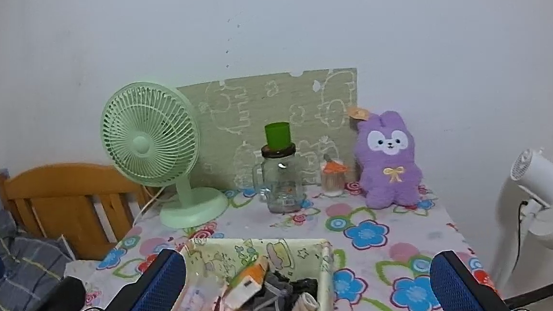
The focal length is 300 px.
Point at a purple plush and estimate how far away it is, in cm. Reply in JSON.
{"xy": [390, 178], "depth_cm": 59.4}
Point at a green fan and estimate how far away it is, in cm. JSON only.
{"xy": [150, 135], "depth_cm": 48.4}
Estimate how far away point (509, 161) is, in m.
0.724
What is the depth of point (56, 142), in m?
0.727
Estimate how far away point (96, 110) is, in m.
0.694
